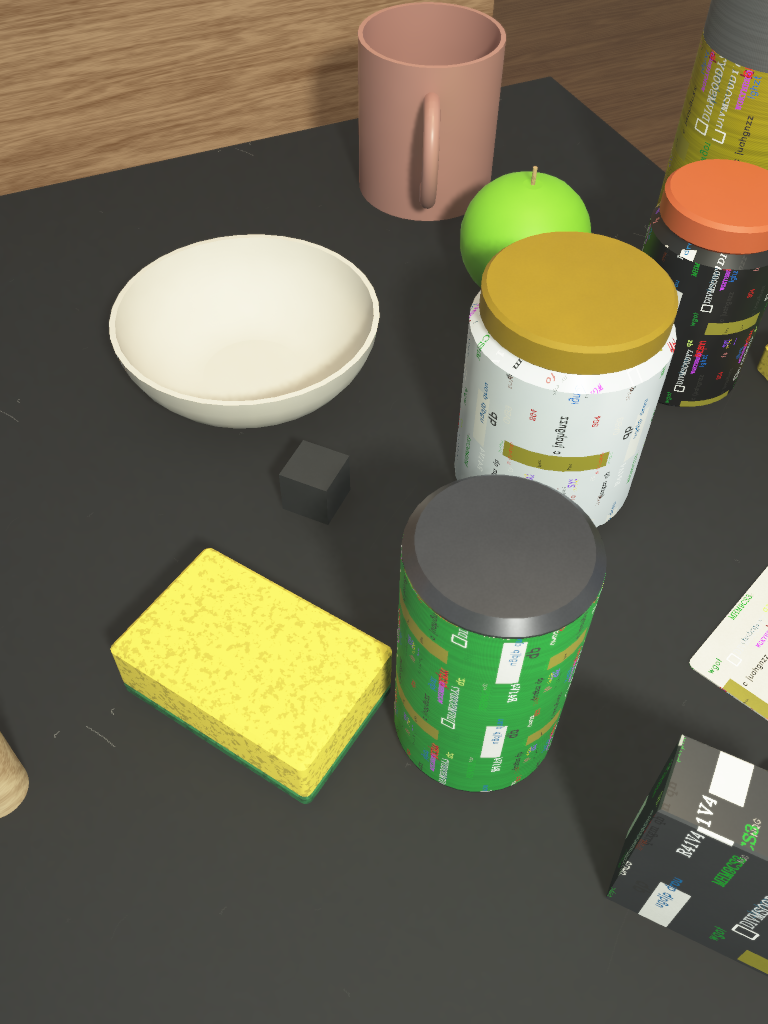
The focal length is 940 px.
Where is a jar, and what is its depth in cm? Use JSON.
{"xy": [566, 365], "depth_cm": 37.3}
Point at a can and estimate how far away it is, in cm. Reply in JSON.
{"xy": [491, 626], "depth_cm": 28.3}
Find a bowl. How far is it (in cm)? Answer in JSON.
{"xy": [245, 329], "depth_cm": 54.8}
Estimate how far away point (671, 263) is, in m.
0.454
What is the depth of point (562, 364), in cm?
37.3
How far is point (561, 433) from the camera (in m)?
0.396
